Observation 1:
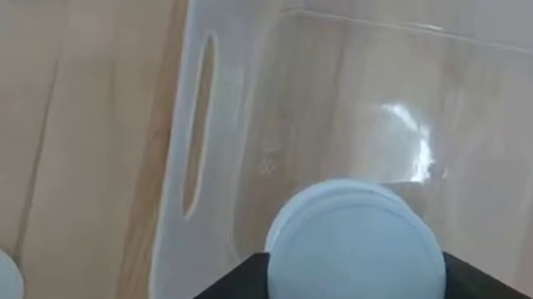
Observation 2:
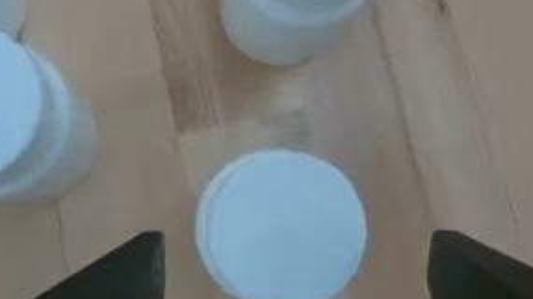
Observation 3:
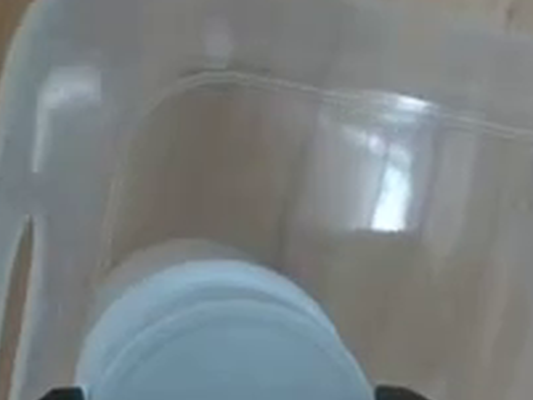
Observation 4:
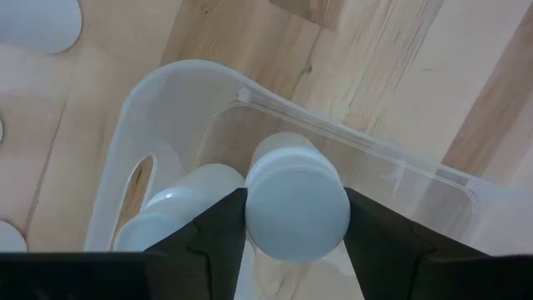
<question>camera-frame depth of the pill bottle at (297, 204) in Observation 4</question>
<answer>91 millimetres</answer>
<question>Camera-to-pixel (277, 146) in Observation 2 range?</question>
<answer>207 millimetres</answer>
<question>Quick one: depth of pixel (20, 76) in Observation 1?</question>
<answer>217 millimetres</answer>
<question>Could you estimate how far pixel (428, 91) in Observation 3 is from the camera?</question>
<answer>186 millimetres</answer>
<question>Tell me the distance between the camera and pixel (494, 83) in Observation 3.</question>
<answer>188 millimetres</answer>
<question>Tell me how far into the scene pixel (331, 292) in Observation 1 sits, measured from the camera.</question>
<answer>94 millimetres</answer>
